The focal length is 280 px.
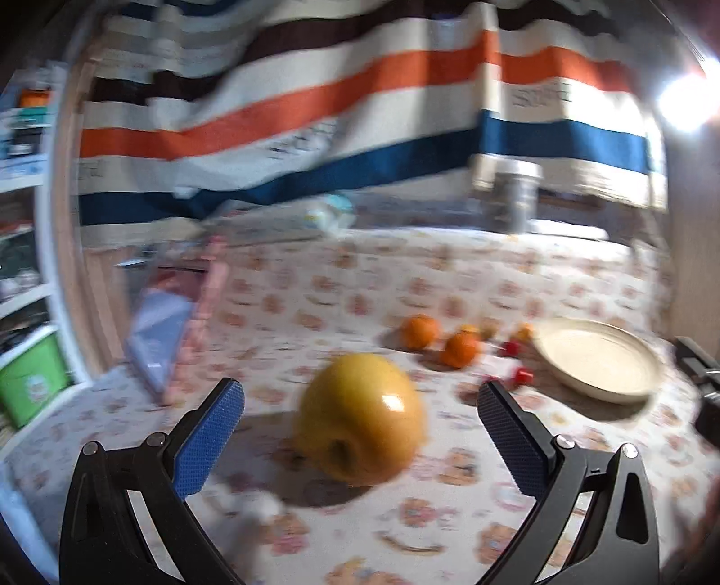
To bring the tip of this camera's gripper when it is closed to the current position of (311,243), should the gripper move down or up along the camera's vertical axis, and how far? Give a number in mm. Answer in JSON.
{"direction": "up", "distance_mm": 114}

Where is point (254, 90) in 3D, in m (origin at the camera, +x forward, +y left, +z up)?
(0.297, 0.151, 0.306)

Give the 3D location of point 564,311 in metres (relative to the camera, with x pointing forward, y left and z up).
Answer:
(0.351, -0.326, -0.018)

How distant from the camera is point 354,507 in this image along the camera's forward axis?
146 mm

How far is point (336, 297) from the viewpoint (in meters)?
0.394

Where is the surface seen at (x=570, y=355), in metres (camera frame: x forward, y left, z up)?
(0.273, -0.271, -0.071)

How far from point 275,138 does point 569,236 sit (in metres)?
0.475

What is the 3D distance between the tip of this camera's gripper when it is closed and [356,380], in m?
0.023

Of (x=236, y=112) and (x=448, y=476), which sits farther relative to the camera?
(x=236, y=112)

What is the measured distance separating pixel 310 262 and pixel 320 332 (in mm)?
105

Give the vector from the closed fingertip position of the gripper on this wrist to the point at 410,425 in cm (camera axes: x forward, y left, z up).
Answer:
(1.4, -3.0, -3.7)

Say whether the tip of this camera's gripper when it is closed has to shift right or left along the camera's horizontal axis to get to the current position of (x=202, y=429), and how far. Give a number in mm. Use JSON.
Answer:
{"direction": "left", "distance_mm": 50}

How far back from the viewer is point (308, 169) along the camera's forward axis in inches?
14.68

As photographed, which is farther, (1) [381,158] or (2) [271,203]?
(2) [271,203]

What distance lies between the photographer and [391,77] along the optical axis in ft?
0.968

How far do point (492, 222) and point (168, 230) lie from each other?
553 mm

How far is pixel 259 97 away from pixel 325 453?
0.438 m

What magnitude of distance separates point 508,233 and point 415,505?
0.355 m

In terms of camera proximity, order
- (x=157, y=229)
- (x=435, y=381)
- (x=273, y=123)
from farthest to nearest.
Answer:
1. (x=157, y=229)
2. (x=273, y=123)
3. (x=435, y=381)

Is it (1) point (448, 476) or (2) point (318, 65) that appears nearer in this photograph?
(1) point (448, 476)

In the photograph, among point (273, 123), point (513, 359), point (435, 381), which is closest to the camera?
point (435, 381)

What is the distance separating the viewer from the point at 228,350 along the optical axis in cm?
38.8

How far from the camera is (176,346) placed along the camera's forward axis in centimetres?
26.9

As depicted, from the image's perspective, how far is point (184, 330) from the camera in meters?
0.272

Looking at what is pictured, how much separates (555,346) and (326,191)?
1.292ft

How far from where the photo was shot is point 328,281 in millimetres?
389

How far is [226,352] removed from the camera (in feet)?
1.256
